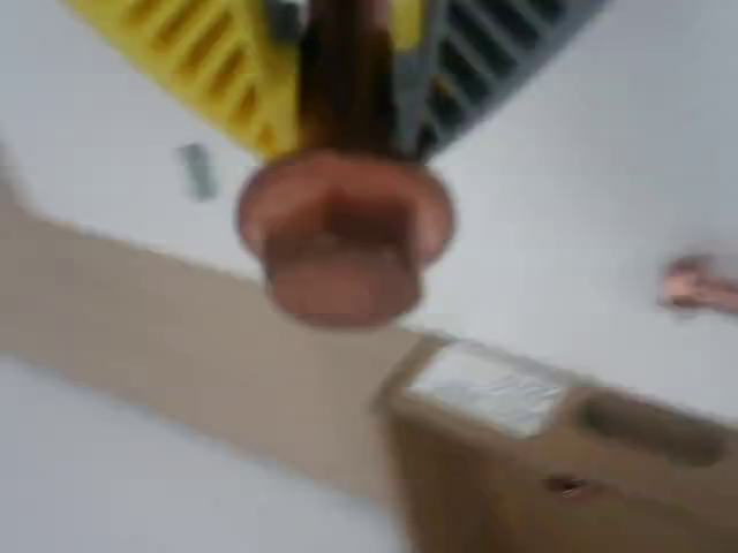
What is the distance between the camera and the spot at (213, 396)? 313 mm.
